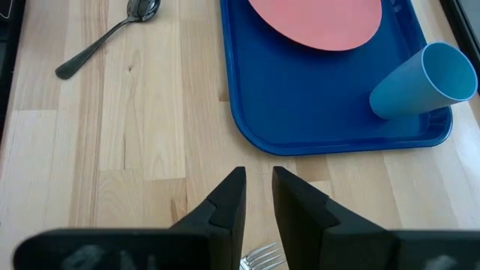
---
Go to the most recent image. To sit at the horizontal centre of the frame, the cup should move left.
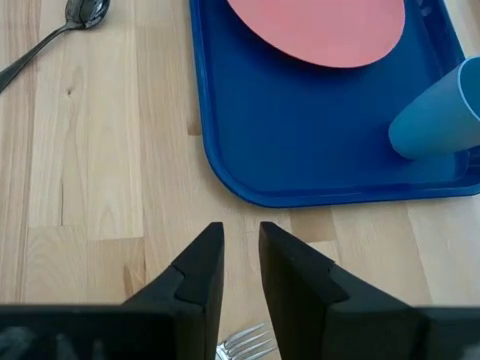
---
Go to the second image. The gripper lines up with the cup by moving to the right.
